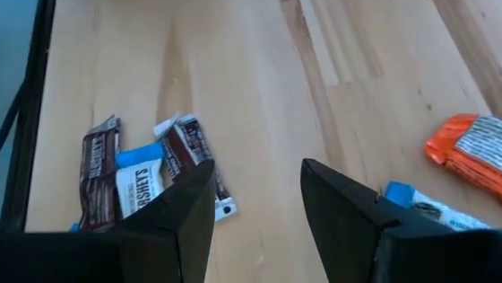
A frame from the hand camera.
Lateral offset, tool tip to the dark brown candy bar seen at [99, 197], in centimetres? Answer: left 9.9 cm
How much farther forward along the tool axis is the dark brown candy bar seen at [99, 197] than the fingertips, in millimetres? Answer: 63 mm
